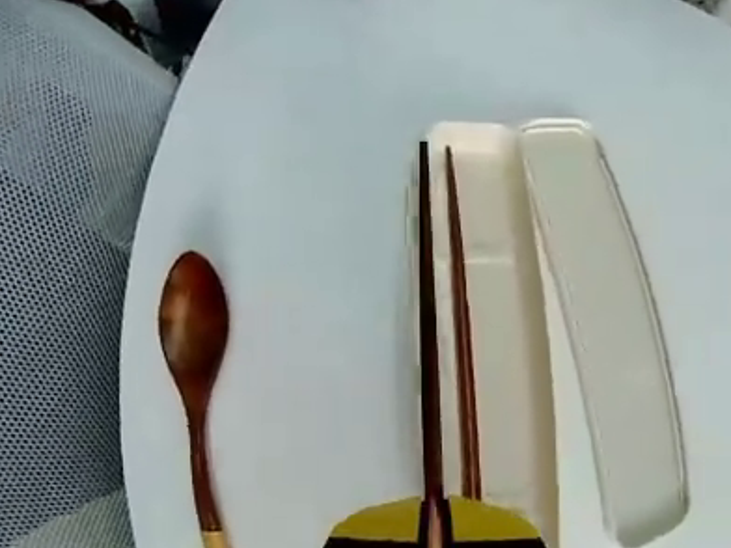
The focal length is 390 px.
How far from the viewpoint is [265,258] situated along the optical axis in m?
0.191

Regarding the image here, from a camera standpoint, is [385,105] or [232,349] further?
[385,105]

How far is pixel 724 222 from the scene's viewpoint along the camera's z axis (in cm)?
17.8

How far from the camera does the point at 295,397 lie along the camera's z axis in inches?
6.70

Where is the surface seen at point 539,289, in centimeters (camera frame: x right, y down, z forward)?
(7.9, 0.6, 16.8)

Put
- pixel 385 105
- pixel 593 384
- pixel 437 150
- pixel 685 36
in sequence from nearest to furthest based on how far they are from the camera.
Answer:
pixel 593 384 < pixel 437 150 < pixel 385 105 < pixel 685 36

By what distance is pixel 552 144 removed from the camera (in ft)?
0.642

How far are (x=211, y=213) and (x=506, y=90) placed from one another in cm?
18.4

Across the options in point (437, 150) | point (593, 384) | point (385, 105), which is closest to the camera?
point (593, 384)

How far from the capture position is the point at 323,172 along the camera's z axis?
20.2cm

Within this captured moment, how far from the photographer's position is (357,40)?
0.763 feet

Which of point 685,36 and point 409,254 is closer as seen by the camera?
point 409,254

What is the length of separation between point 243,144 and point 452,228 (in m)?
0.128

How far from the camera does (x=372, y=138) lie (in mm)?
206

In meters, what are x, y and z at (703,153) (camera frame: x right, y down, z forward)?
(0.232, -0.097, 0.193)

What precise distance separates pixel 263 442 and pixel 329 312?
0.224 feet

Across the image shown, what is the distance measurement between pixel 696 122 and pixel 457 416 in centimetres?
27.8

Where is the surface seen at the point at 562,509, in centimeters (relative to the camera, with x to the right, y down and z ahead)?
(9.0, 11.0, 14.3)

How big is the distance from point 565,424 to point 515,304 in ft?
0.202

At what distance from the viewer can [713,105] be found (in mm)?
207

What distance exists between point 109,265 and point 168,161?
7.4 centimetres

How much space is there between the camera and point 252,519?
0.509 ft

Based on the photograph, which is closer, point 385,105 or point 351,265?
point 351,265
